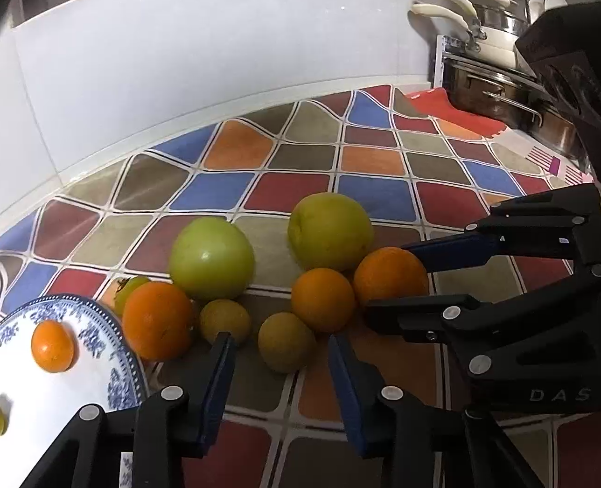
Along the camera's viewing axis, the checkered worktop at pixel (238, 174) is 29.2 cm out.
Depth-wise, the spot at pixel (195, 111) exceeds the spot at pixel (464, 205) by 6.8 cm.
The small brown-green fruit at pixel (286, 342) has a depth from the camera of 12.3 cm.
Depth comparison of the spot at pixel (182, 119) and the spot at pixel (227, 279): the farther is the spot at pixel (182, 119).
